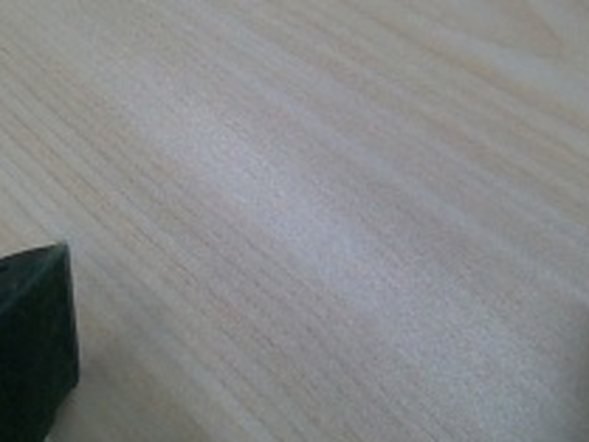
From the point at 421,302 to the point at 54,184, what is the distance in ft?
0.23

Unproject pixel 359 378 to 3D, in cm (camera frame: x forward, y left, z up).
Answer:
(9.7, -1.0, -2.5)

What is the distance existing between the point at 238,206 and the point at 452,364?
0.151ft

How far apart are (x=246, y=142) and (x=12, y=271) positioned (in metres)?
0.06

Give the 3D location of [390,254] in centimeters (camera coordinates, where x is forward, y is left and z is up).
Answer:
(10.8, -1.7, -0.6)

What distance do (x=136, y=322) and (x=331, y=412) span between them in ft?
0.12

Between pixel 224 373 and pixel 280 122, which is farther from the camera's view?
pixel 280 122

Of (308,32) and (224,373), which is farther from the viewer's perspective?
(308,32)

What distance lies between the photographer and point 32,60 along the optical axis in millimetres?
129

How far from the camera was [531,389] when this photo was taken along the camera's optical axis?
9.6 centimetres

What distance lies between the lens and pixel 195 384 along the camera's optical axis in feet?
0.32

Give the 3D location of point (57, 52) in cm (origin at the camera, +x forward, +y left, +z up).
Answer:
(13.0, 5.0, 3.6)

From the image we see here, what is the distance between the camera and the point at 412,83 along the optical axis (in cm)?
12.6

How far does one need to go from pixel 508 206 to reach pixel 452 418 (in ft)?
0.13

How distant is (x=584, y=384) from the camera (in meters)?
0.10

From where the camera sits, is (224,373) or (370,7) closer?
(224,373)

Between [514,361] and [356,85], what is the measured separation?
0.202 ft

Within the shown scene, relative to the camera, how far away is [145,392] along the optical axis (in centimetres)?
9.6

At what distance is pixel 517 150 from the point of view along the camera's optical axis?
11.8cm

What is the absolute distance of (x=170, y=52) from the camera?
130mm

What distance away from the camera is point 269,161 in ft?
0.38
